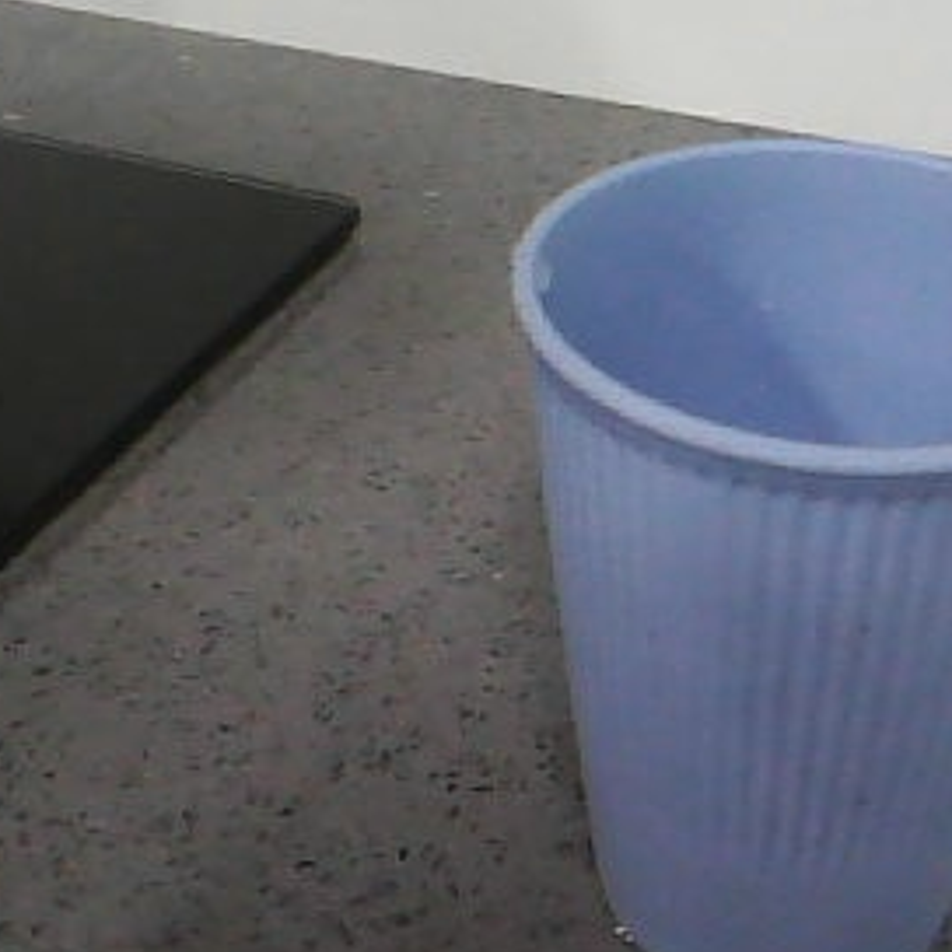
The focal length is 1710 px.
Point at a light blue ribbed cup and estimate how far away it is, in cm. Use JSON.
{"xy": [841, 376], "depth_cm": 24.9}
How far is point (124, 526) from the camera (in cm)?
34.2
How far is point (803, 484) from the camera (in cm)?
18.5
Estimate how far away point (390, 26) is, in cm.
53.7
